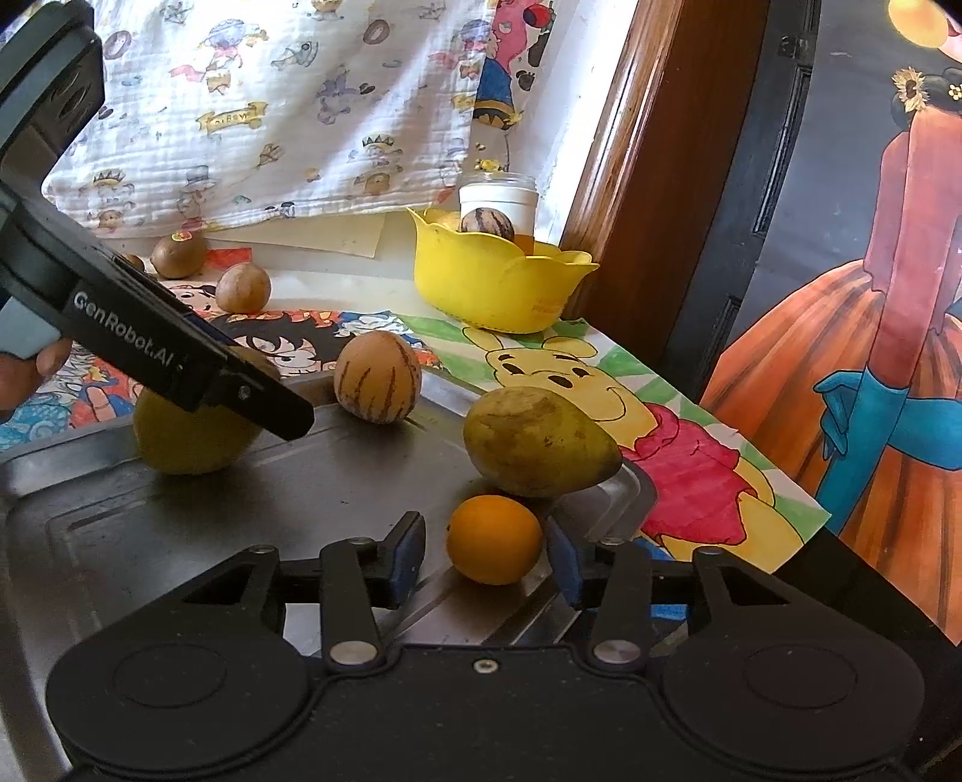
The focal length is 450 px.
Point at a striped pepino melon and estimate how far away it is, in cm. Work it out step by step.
Location: (379, 370)
Endpoints: (369, 421), (387, 332)
Size in the image = sqrt((387 - 369)^2 + (421 - 332)^2) = 91 px
Physical size: about 4.9 cm
Distance = focal length * physical size / size in the image = 450 * 4.9 / 91 = 24.2 cm
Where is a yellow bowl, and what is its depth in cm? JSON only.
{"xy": [479, 278], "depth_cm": 40.1}
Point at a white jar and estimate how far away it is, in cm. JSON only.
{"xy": [512, 193], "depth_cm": 39.9}
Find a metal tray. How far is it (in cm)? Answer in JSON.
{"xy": [105, 509], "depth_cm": 13.0}
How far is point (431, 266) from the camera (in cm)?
42.6
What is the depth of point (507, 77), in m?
0.461
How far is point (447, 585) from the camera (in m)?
0.154
